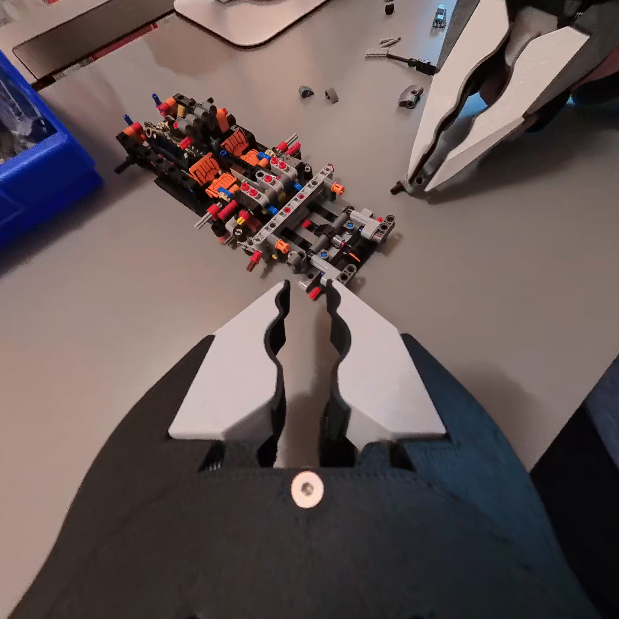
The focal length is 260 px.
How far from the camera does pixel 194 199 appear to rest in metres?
0.221

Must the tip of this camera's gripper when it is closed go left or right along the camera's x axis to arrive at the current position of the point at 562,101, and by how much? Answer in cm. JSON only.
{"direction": "right", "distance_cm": 17.0}

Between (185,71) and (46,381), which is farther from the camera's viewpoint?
(185,71)

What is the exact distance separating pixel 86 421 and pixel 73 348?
2.20 inches

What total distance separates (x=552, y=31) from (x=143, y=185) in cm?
31.9

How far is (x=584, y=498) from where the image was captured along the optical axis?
20.3 cm

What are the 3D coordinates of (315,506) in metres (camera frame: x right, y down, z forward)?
(0.001, 0.036, 0.047)

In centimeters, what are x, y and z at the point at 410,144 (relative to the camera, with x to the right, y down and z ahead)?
(9.4, -15.3, 24.1)

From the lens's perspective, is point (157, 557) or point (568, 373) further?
point (568, 373)

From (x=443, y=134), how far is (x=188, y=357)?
0.290m

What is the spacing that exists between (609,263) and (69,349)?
403mm

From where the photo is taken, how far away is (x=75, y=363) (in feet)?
0.623

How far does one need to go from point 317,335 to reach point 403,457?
129 millimetres

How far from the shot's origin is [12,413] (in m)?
0.181

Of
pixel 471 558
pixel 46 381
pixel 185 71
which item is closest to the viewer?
pixel 471 558

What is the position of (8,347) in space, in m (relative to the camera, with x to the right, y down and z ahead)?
(-0.229, 0.029, 0.197)

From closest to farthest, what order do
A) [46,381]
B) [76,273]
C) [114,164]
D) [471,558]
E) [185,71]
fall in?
[471,558] → [46,381] → [76,273] → [114,164] → [185,71]

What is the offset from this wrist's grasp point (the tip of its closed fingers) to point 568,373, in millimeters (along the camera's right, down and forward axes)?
(166, 57, 15)

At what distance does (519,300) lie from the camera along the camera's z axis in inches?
7.29

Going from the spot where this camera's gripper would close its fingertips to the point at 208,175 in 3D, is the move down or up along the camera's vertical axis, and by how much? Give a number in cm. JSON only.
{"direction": "up", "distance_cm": 9.3}

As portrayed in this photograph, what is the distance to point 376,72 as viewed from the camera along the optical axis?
0.911 feet

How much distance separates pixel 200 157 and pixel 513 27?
0.760ft

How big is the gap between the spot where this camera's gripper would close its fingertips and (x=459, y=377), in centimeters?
11.7

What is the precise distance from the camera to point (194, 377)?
77mm

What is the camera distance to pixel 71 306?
206 mm

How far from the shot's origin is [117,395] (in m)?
0.180

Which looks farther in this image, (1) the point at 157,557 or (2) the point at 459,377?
(2) the point at 459,377
